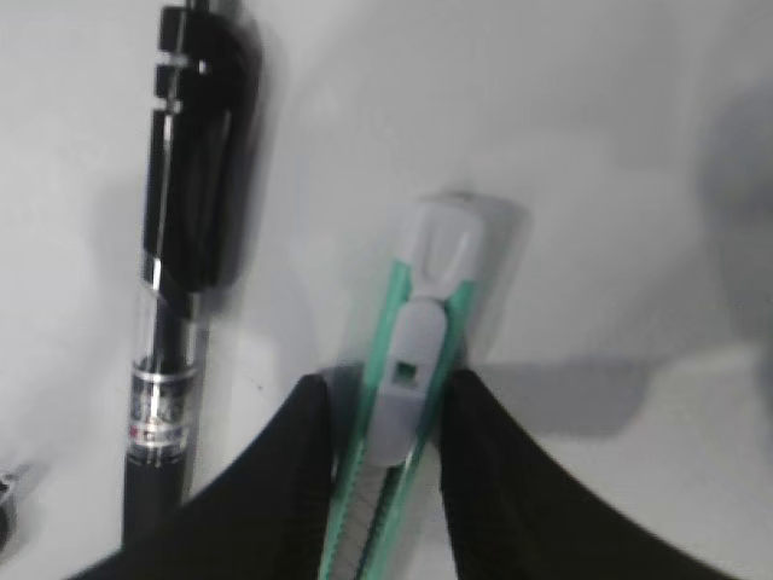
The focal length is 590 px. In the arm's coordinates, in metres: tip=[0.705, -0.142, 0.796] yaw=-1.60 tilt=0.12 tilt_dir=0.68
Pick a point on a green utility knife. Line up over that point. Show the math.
Green utility knife: at (405, 412)
Going straight down, the gripper lands at: (383, 391)
Gap right in the picture ~ 0.005 m
Gap up in the picture ~ 0.005 m, ignoring height (the point only appears below the landing spot because of the viewpoint)
Picture right, in the arm's axes = (cos(yaw), sin(yaw)) = (cos(-1.60), sin(-1.60)) = (-0.029, -1.000)
Picture up, in the arm's axes = (-sin(yaw), cos(yaw)) = (1.000, -0.029)
Move = gap right * picture right + gap up * picture up = 0.005 * (-0.029, -1.000) + 0.005 * (1.000, -0.029) = (0.005, -0.005) m
Goal = tip + move = (0.705, -0.142) + (0.005, -0.005) = (0.710, -0.147) m
Distance to move = sqrt(0.005**2 + (-0.005)**2) = 0.007 m
Lined up before moving (within 0.02 m)? 0.007 < 0.02, so yes
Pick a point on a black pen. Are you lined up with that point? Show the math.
Black pen: at (181, 277)
Going straight down, the gripper lands at: (383, 391)
Gap right in the picture ~ -0.036 m
Gap up in the picture ~ 0.027 m
Picture right, in the arm's axes = (cos(yaw), sin(yaw)) = (cos(-1.60), sin(-1.60)) = (-0.029, -1.000)
Picture up, in the arm's axes = (-sin(yaw), cos(yaw)) = (1.000, -0.029)
Move = gap right * picture right + gap up * picture up = -0.036 * (-0.029, -1.000) + 0.027 * (1.000, -0.029) = (0.028, 0.035) m
Goal = tip + move = (0.705, -0.142) + (0.028, 0.035) = (0.733, -0.107) m
Distance to move = sqrt(0.028**2 + 0.035**2) = 0.045 m
Lined up (within 0.02 m)? 0.045 >= 0.02, so no
